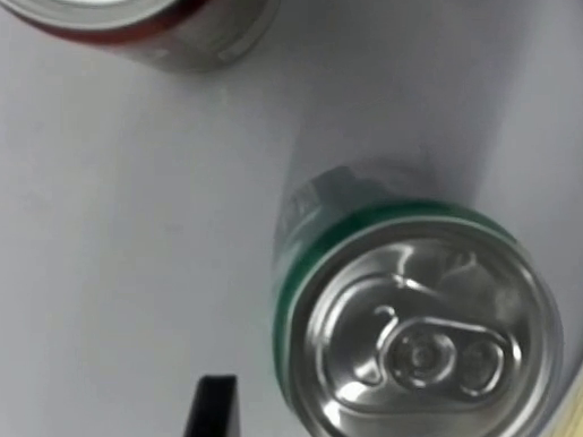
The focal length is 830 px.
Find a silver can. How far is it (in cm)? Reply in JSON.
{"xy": [417, 322], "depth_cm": 15.6}
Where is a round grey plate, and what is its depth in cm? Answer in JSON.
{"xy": [9, 191], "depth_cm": 25.7}
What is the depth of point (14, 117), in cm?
25.1
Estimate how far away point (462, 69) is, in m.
0.242
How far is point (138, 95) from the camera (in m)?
0.249
